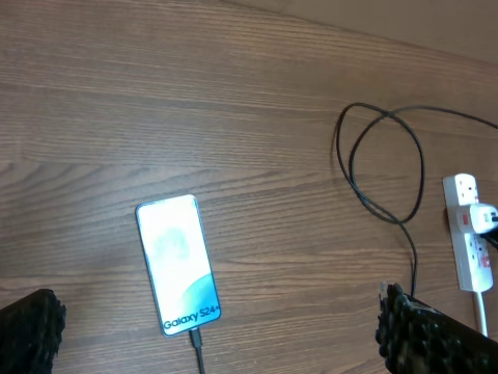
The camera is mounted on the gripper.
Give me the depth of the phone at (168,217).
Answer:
The phone at (168,217) sits about 41.2 cm away.
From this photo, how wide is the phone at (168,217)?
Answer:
7.4 cm
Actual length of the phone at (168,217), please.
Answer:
Looks like 15.7 cm.
